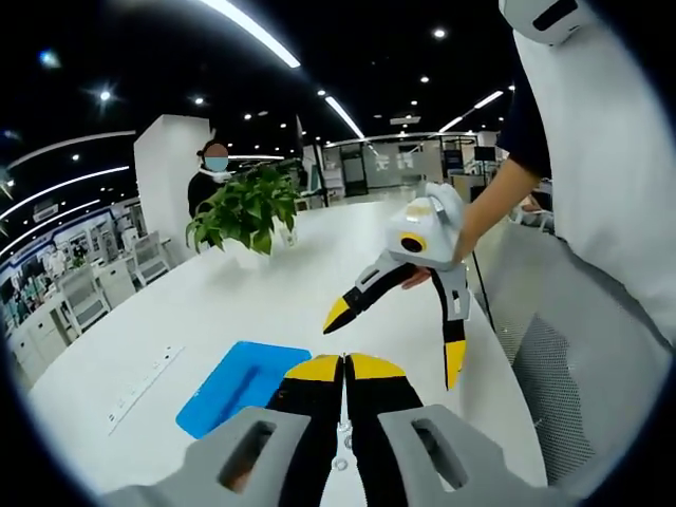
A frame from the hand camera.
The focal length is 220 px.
Check: the surface at (396, 126) nearer than 7 m to camera?
yes
What is the true 3D distance from the surface at (483, 388) to the surface at (418, 108)? Answer in a sentence.
The distance from the surface at (483, 388) to the surface at (418, 108) is 5.87 m.
Range to the surface at (314, 192)? Answer in a sentence.
From where the picture was taken, the surface at (314, 192) is about 2.00 m away.
Figure out the depth difference between the surface at (454, 125) and the closer surface at (390, 337)
Answer in a sentence.
The surface at (454, 125) sits deeper in the scene than the surface at (390, 337), by 4.40 m.
How much is the distance from the surface at (396, 126) to the surface at (454, 125)? Answer in a sentence.
The direct distance between the surface at (396, 126) and the surface at (454, 125) works out to 1.66 m.
Say how far the surface at (314, 192) is from the surface at (447, 313). Answer in a sentence.
The direct distance between the surface at (314, 192) and the surface at (447, 313) works out to 1.94 m.
Is the surface at (483, 388) farther from the camera than the surface at (418, 108), or is it the other way around? Answer in a sentence.
Ranking the surface at (483, 388) and the surface at (418, 108) by depth, the farther comes out as the surface at (418, 108).
